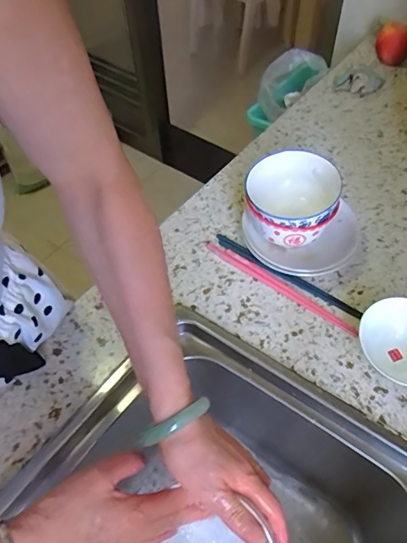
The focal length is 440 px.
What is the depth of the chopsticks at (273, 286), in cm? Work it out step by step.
Edges: (206, 243), (358, 333)
Real span ≈ 23.8 cm
Apparent span = √((358 − 206)² + (333 − 243)²) = 177 px
Distance from the camera = focal length × real span / apparent span = 440 × 23.8 / 177 = 59.2 cm
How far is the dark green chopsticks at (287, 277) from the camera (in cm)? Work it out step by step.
Edges: (216, 236), (361, 318)
Real span ≈ 22.9 cm
Apparent span = √((361 − 216)² + (318 − 236)²) = 167 px
Distance from the camera = focal length × real span / apparent span = 440 × 22.9 / 167 = 60.3 cm
